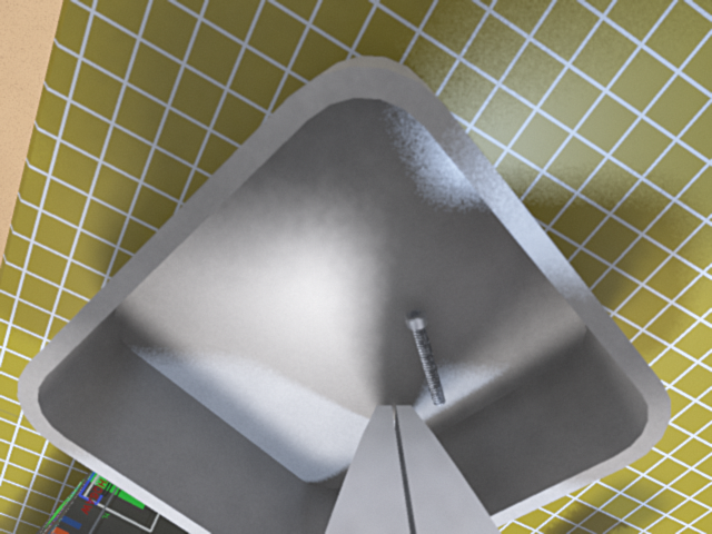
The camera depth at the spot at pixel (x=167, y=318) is 10.4 cm.
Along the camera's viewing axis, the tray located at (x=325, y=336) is 10.4 cm out.
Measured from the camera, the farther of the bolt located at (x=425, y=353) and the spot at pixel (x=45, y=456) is the spot at pixel (x=45, y=456).
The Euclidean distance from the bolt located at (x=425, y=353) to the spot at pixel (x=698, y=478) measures 8.7 cm.
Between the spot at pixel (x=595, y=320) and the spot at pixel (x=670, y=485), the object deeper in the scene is the spot at pixel (x=670, y=485).
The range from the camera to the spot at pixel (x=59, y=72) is 8.5 cm.
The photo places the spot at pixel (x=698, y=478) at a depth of 12.2 cm.
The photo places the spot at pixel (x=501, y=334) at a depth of 10.2 cm.
